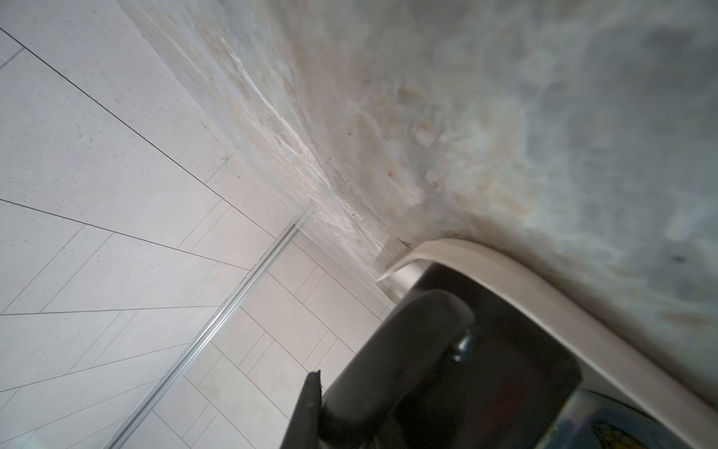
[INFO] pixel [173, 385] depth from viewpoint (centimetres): 76
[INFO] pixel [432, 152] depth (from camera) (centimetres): 7
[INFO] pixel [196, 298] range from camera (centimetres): 64
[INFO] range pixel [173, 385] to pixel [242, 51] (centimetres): 94
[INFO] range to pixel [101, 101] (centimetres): 25
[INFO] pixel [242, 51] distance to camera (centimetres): 11
